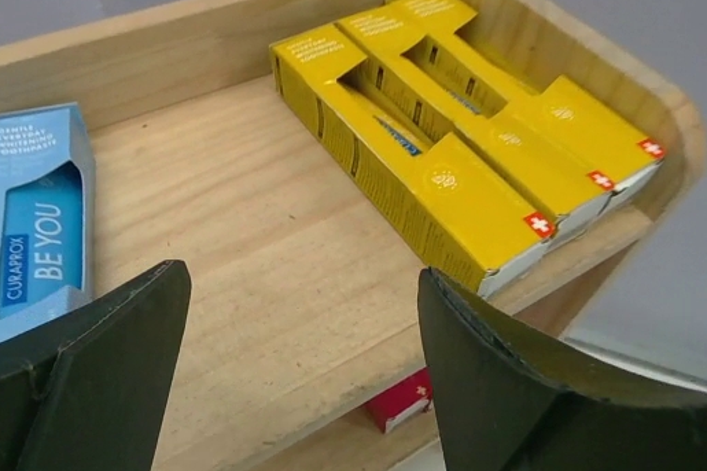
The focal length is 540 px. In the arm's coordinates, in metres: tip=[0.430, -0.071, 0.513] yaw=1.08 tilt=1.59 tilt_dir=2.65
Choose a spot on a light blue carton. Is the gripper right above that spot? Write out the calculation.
Light blue carton: at (28, 275)
Where the gripper would land: (297, 380)
Error right in the picture: about -0.098 m
Error up in the picture: about 0.024 m
Picture right, in the arm's axes = (cos(yaw), sin(yaw)) = (cos(1.08), sin(1.08)) = (0.471, 0.882)
Picture up, in the arm's axes = (-sin(yaw), cos(yaw)) = (-0.882, 0.471)
Move = error right * picture right + error up * picture up = -0.098 * (0.471, 0.882) + 0.024 * (-0.882, 0.471) = (-0.067, -0.075) m
Goal = tip + move = (0.430, -0.071) + (-0.067, -0.075) = (0.363, -0.146) m
Distance to move = sqrt((-0.067)^2 + (-0.075)^2) = 0.101 m
Lined up (within 0.02 m)? 0.101 >= 0.02, so no
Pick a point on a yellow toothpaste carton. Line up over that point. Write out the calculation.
Yellow toothpaste carton: at (619, 155)
Where the gripper would land: (297, 380)
Error right in the picture: about 0.133 m
Error up in the picture: about 0.086 m
Picture right, in the arm's axes = (cos(yaw), sin(yaw)) = (cos(1.08), sin(1.08)) = (0.471, 0.882)
Picture up, in the arm's axes = (-sin(yaw), cos(yaw)) = (-0.882, 0.471)
Move = error right * picture right + error up * picture up = 0.133 * (0.471, 0.882) + 0.086 * (-0.882, 0.471) = (-0.013, 0.158) m
Goal = tip + move = (0.430, -0.071) + (-0.013, 0.158) = (0.417, 0.087) m
Distance to move = sqrt((-0.013)^2 + 0.158^2) = 0.159 m
Lined up to begin with (within 0.02 m)? 0.159 >= 0.02, so no
